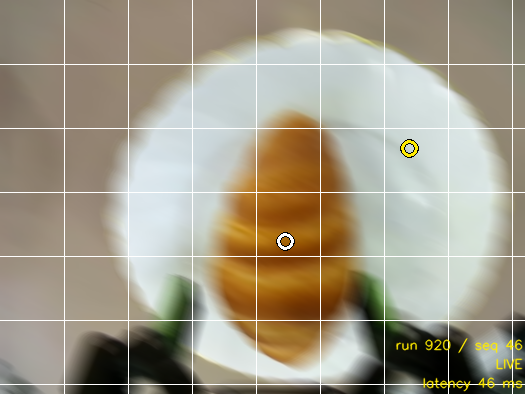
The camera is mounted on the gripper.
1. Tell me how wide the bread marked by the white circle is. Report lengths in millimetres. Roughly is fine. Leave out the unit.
61
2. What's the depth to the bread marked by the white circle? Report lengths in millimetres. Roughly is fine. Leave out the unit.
113
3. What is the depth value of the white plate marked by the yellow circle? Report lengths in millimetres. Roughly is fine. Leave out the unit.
121
